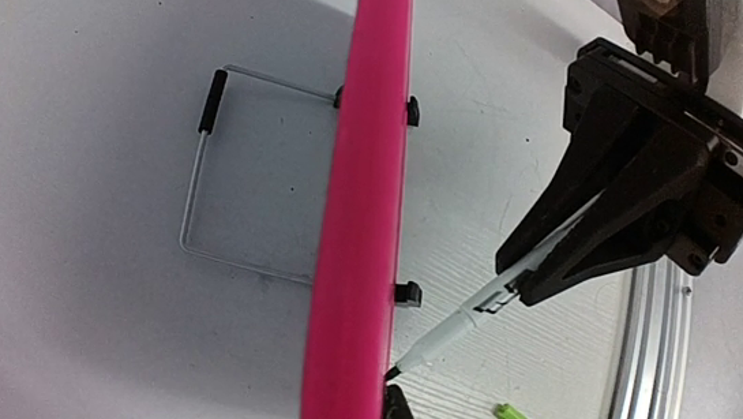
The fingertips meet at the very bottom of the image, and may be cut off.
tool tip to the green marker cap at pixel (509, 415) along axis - 5.2 inches
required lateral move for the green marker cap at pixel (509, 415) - right
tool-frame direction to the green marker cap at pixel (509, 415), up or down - down
